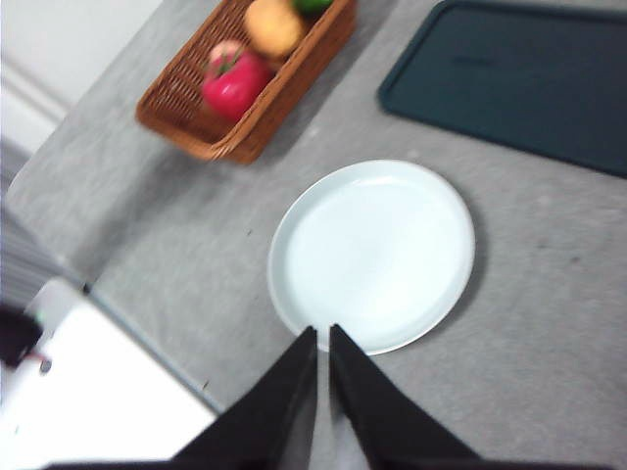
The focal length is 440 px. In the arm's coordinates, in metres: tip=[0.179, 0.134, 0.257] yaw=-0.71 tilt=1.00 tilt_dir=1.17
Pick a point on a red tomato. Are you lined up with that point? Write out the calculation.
Red tomato: at (236, 82)
Going straight down, the gripper lands at: (468, 444)
Error right in the image ~ -0.172 m
Error up in the image ~ 0.358 m
Image right, in the arm's axes = (cos(yaw), sin(yaw)) = (cos(-0.71), sin(-0.71)) = (0.758, -0.652)
Image up, in the arm's axes = (-sin(yaw), cos(yaw)) = (0.652, 0.758)
Move = error right * image right + error up * image up = -0.172 * (0.758, -0.652) + 0.358 * (0.652, 0.758) = (0.103, 0.384) m
New position = tip + move = (0.179, 0.134) + (0.103, 0.384) = (0.282, 0.518) m
Distance to move = sqrt(0.103**2 + 0.384**2) = 0.398 m
Lined up (within 0.02 m)? 0.398 >= 0.02, so no
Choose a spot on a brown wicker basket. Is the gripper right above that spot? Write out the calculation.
Brown wicker basket: at (279, 93)
Going straight down, the gripper lands at: (468, 444)
Error right in the image ~ -0.131 m
Error up in the image ~ 0.346 m
Image right, in the arm's axes = (cos(yaw), sin(yaw)) = (cos(-0.71), sin(-0.71)) = (0.758, -0.652)
Image up, in the arm's axes = (-sin(yaw), cos(yaw)) = (0.652, 0.758)
Move = error right * image right + error up * image up = -0.131 * (0.758, -0.652) + 0.346 * (0.652, 0.758) = (0.126, 0.348) m
New position = tip + move = (0.179, 0.134) + (0.126, 0.348) = (0.305, 0.482) m
Distance to move = sqrt(0.126**2 + 0.348**2) = 0.370 m
Lined up (within 0.02 m)? 0.370 >= 0.02, so no
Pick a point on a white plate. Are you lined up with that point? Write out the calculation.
White plate: at (372, 253)
Going straight down, the gripper lands at: (468, 444)
Error right in the image ~ -0.055 m
Error up in the image ~ 0.156 m
Image right, in the arm's axes = (cos(yaw), sin(yaw)) = (cos(-0.71), sin(-0.71)) = (0.758, -0.652)
Image up, in the arm's axes = (-sin(yaw), cos(yaw)) = (0.652, 0.758)
Move = error right * image right + error up * image up = -0.055 * (0.758, -0.652) + 0.156 * (0.652, 0.758) = (0.060, 0.154) m
New position = tip + move = (0.179, 0.134) + (0.060, 0.154) = (0.239, 0.288) m
Distance to move = sqrt(0.060**2 + 0.154**2) = 0.165 m
Lined up (within 0.02 m)? 0.165 >= 0.02, so no
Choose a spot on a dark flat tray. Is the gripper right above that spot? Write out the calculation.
Dark flat tray: at (509, 82)
Going straight down, the gripper lands at: (468, 444)
Error right in the image ~ 0.092 m
Error up in the image ~ 0.302 m
Image right, in the arm's axes = (cos(yaw), sin(yaw)) = (cos(-0.71), sin(-0.71)) = (0.758, -0.652)
Image up, in the arm's axes = (-sin(yaw), cos(yaw)) = (0.652, 0.758)
Move = error right * image right + error up * image up = 0.092 * (0.758, -0.652) + 0.302 * (0.652, 0.758) = (0.267, 0.169) m
New position = tip + move = (0.179, 0.134) + (0.267, 0.169) = (0.446, 0.303) m
Distance to move = sqrt(0.267**2 + 0.169**2) = 0.316 m
Lined up (within 0.02 m)? 0.316 >= 0.02, so no
